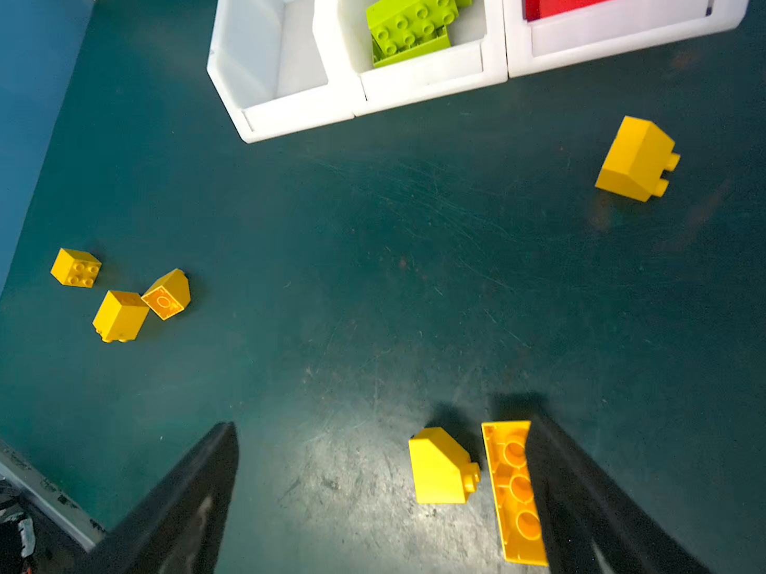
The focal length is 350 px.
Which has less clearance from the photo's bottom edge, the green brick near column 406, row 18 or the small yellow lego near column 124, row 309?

the small yellow lego

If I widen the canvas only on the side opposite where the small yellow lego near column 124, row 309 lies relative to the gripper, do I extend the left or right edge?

right

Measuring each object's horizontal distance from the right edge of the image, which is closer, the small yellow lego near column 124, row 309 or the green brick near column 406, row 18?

the green brick

